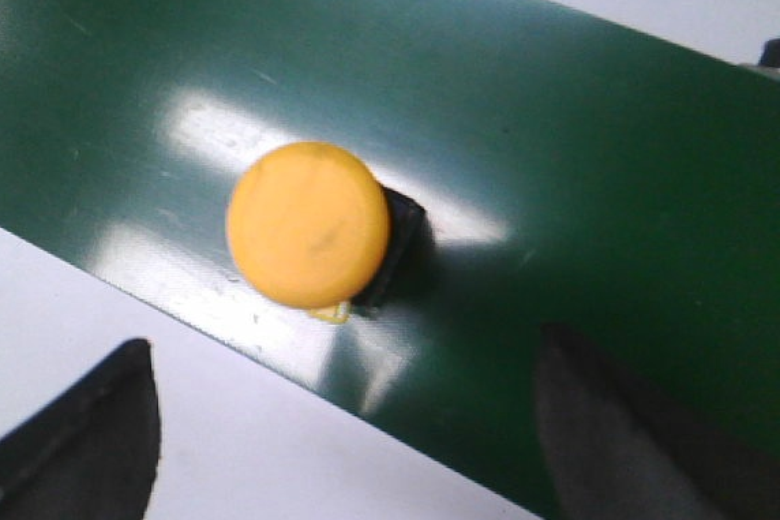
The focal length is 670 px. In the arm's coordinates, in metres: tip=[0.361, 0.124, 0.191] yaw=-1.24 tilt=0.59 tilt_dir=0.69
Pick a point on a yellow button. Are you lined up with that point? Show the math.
Yellow button: at (308, 225)
Spot straight below the gripper: (422, 355)
Gap right in the image ≈ -0.016 m
Gap up in the image ≈ 0.032 m
Image right, in the arm's axes = (cos(yaw), sin(yaw)) = (cos(-1.24), sin(-1.24)) = (0.325, -0.946)
Image up, in the arm's axes = (-sin(yaw), cos(yaw)) = (0.946, 0.325)
Move = gap right · image right + gap up · image up = -0.016 · (0.325, -0.946) + 0.032 · (0.946, 0.325) = (0.025, 0.026) m
New position = tip + move = (0.361, 0.124) + (0.025, 0.026) = (0.386, 0.150) m
Length of the move = √(0.025² + 0.026²) = 0.036 m
Lined up (within 0.02 m)? 0.036 ≥ 0.02, so no
